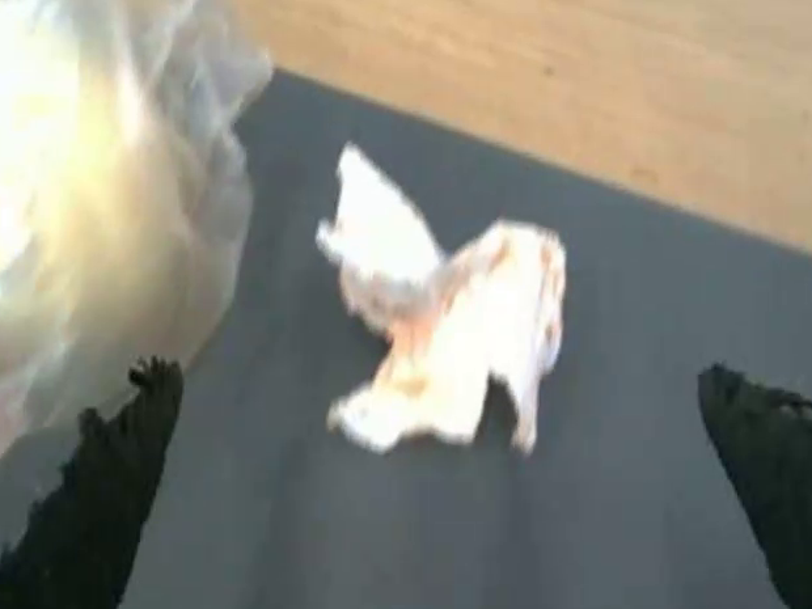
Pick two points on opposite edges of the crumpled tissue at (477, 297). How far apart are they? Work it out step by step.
Real size: about 6.9 cm
Endpoints: (342, 297), (565, 297)
Size in pixels = 565 - 342 = 223 px
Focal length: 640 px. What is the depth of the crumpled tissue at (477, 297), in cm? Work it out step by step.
Depth = focal length * real size / size in pixels = 640 * 6.9 / 223 = 19.8 cm
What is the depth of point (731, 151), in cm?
29.3
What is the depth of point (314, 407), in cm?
17.7
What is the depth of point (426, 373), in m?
0.18
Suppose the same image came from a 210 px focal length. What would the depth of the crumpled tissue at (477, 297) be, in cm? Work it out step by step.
Depth = focal length * real size / size in pixels = 210 * 6.9 / 223 = 6.5 cm
